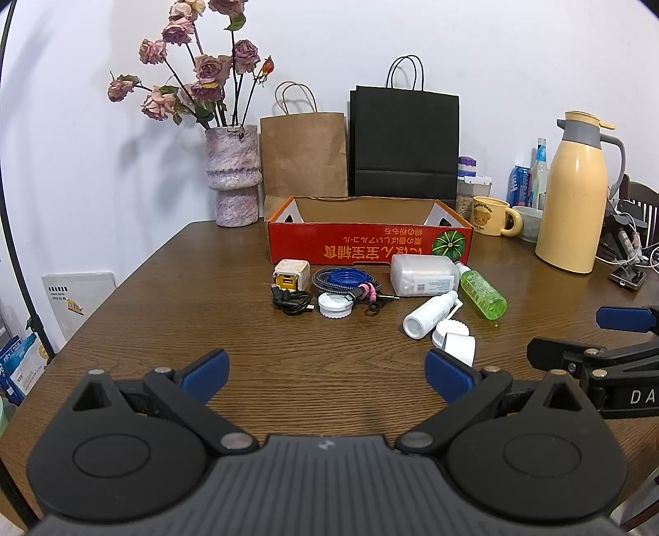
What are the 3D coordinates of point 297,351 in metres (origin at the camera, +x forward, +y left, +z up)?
(0.303, 0.030, -0.076)

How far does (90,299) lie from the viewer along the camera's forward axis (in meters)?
0.878

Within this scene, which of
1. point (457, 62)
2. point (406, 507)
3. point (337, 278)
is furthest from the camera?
point (457, 62)

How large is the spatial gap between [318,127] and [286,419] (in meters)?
0.646

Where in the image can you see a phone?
(628, 279)

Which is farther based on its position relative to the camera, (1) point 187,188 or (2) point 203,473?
(1) point 187,188

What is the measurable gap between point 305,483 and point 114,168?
99.4 cm

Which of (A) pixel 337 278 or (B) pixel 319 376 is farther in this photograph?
(A) pixel 337 278

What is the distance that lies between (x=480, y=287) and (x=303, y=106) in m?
0.616

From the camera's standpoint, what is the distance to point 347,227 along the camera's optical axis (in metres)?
0.463

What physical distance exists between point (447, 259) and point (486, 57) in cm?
71.2

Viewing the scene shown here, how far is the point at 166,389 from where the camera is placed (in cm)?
7.8

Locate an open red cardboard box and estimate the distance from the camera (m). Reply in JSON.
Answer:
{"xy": [369, 248], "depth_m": 0.476}

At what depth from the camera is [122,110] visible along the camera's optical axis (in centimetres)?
64.9

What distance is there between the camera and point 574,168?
0.406m

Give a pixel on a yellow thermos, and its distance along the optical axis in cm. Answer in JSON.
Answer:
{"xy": [573, 194], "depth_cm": 41.9}

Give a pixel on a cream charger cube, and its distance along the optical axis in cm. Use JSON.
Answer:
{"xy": [290, 275], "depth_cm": 39.9}

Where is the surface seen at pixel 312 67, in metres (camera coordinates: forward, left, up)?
(0.655, 0.039, 0.531)

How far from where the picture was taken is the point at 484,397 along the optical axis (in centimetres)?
7.4

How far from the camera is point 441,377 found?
4.73 inches

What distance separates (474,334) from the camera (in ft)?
1.041
